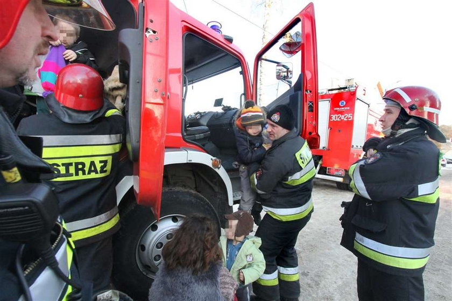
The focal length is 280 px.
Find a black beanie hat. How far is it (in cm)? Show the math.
Location: (282, 117)
Edges: (270, 110), (294, 125)
Size in pixels = √((294 - 270)² + (125 - 110)²) = 28 px
Physical size ≈ 23.1 cm
Distance from the camera = focal length · physical size / size in pixels = 280 · 23.1 / 28 = 231.0 cm
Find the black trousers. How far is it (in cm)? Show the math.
Location: (96, 263)
Edges: (96, 241), (96, 292)
Size in pixels = 292 - 241 = 51 px
Physical size ≈ 30.4 cm
Distance from the camera = focal length · physical size / size in pixels = 280 · 30.4 / 51 = 166.9 cm
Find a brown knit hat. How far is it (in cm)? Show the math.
Location: (242, 222)
Edges: (234, 212), (249, 233)
Size in pixels = √((249 - 234)² + (233 - 212)²) = 26 px
Physical size ≈ 18.2 cm
Distance from the camera = focal length · physical size / size in pixels = 280 · 18.2 / 26 = 196.0 cm
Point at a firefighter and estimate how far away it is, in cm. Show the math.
Location: (83, 163)
Edges: (70, 65), (99, 289)
Size in pixels = √((99 - 70)² + (289 - 65)²) = 226 px
Physical size ≈ 127.8 cm
Distance from the camera = focal length · physical size / size in pixels = 280 · 127.8 / 226 = 158.3 cm
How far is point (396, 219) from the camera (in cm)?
178.5
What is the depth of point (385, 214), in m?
1.834
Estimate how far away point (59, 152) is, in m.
1.523
